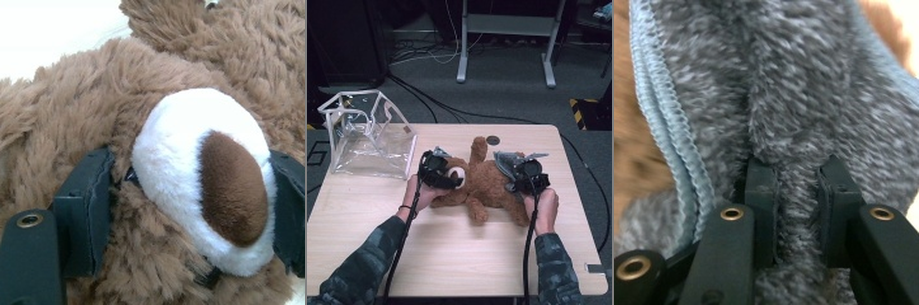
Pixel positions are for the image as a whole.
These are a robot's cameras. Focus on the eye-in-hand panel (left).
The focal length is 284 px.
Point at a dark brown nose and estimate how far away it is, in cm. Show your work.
Location: (231, 189)
Endpoints: (231, 140), (235, 244)
Apparent span = sqrt((235 - 231)^2 + (244 - 140)^2) = 104 px
Actual span: about 3.2 cm
Depth = focal length * actual span / apparent span = 284 * 3.2 / 104 = 8.7 cm
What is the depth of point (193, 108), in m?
0.09
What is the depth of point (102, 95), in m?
0.11
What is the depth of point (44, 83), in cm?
11.0
